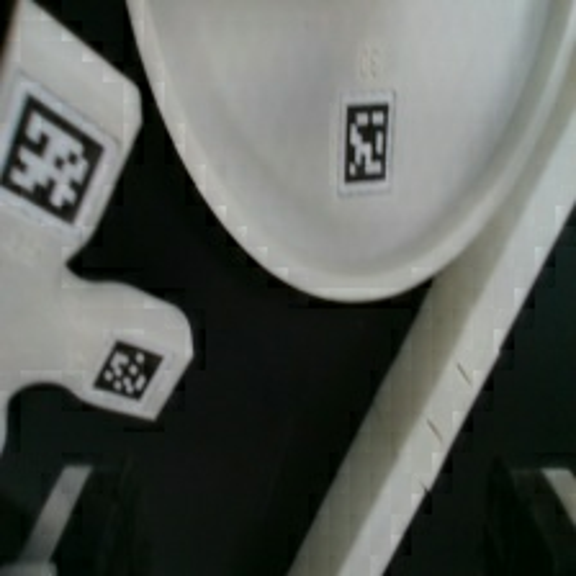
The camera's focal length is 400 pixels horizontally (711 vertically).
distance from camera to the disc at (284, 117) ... 0.175 metres
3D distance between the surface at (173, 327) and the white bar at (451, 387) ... 0.128 metres
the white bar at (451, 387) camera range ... 0.193 metres
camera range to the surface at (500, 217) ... 0.193 metres
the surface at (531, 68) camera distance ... 0.194 metres
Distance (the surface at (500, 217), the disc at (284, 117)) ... 0.106 metres
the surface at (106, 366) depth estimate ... 0.156 metres
